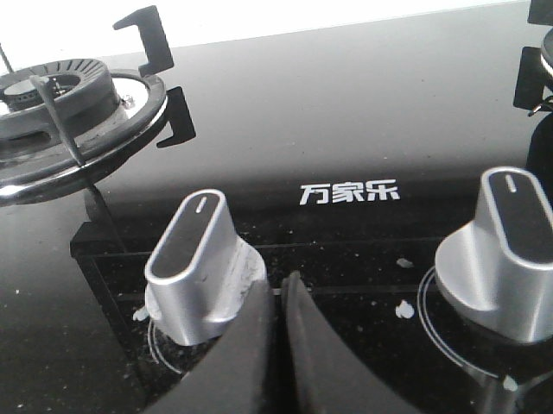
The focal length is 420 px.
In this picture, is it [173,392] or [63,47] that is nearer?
[173,392]

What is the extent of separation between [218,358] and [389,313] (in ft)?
0.298

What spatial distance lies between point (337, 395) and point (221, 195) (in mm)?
96

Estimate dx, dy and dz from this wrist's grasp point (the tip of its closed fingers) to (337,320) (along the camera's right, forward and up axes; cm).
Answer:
(2.2, 3.4, -1.3)

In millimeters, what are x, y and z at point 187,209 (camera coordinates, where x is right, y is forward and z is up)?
(-31, 147, -7)

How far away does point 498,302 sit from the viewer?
0.122m

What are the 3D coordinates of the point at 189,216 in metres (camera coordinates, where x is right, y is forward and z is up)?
(-0.029, 0.143, -0.009)

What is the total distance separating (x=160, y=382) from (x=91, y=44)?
550 mm

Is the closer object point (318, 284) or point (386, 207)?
point (318, 284)

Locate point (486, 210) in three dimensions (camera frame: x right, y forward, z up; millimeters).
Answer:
(64, 132, -6)

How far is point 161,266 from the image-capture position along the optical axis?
4.93 inches

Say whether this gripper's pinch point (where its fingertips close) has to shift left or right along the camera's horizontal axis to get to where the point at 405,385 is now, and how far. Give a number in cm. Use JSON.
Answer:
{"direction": "right", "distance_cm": 3.9}

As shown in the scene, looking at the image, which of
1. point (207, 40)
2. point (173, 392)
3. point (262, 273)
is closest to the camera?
point (173, 392)

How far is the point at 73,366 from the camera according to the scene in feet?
0.498

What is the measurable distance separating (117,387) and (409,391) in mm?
94

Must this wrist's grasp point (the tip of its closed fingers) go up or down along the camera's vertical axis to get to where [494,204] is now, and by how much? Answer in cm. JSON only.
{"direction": "up", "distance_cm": 2.9}

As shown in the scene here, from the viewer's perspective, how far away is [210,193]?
6.04 inches

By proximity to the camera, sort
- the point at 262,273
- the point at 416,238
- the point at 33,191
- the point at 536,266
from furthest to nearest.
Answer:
1. the point at 33,191
2. the point at 416,238
3. the point at 262,273
4. the point at 536,266

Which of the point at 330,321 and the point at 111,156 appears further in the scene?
the point at 111,156

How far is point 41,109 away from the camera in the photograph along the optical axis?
0.889ft

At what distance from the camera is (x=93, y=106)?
29.9cm

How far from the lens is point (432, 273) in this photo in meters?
0.161

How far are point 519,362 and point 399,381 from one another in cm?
3.6

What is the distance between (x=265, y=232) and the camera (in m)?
0.194

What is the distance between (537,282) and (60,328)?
0.539ft

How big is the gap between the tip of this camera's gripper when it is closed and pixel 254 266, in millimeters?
37

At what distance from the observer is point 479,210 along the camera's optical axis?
139 mm
